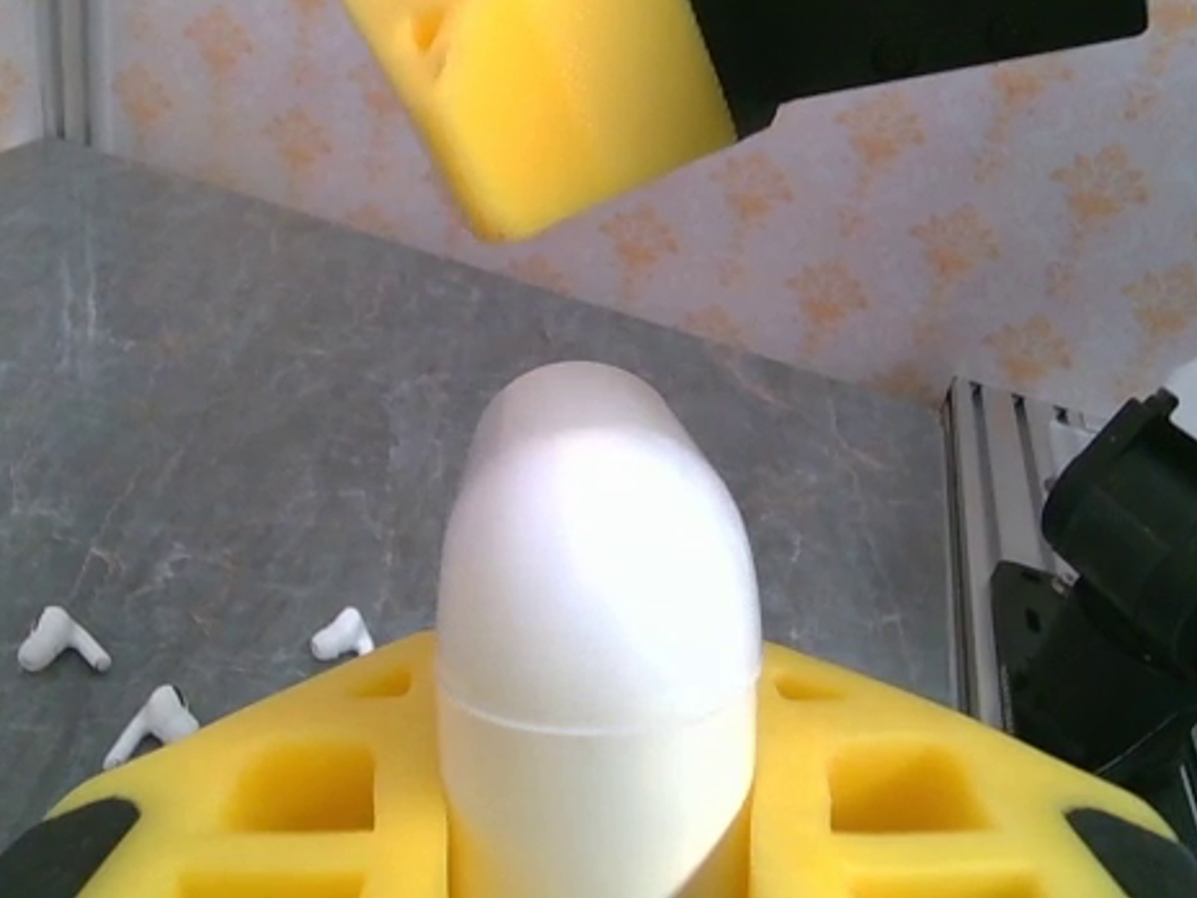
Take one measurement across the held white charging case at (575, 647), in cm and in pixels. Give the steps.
Physical size ≈ 2.0 cm
Edge pixels: (437, 647), (759, 647)
Apparent size = 759 − 437 = 322 px
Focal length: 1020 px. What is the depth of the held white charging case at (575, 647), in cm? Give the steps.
Depth = focal length × physical size / apparent size = 1020 × 2.0 / 322 = 6.3 cm
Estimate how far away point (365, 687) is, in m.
0.08
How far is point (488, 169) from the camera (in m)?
0.09
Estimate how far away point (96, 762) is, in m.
0.34
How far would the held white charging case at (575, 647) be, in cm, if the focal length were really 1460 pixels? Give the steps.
Depth = focal length × physical size / apparent size = 1460 × 2.0 / 322 = 9.1 cm
